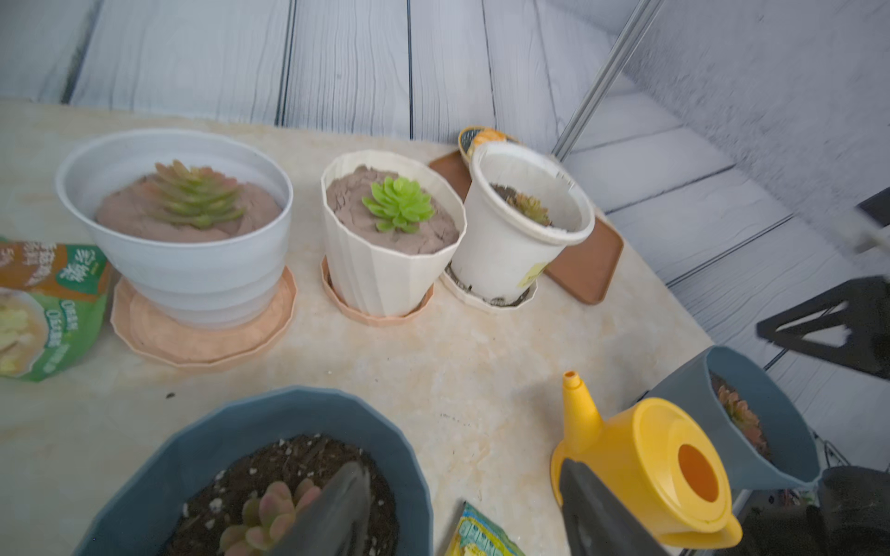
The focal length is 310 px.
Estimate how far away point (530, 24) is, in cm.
57.2
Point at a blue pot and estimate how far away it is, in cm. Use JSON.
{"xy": [134, 524], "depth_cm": 13.7}
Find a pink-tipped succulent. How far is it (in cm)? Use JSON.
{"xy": [270, 514], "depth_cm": 16.8}
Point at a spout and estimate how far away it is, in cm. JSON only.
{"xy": [582, 421], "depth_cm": 28.0}
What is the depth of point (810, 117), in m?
0.503
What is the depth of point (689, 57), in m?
0.613
